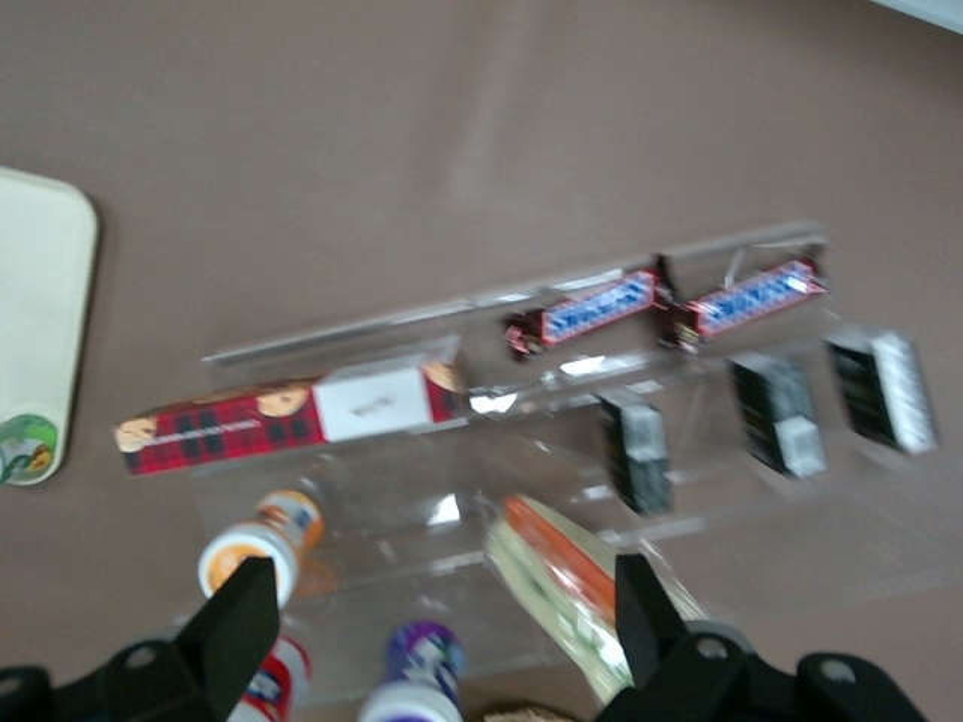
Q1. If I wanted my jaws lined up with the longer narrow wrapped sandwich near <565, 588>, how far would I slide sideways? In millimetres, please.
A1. 51 mm to the right

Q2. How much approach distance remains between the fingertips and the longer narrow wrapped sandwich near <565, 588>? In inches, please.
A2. Approx. 6.1 in

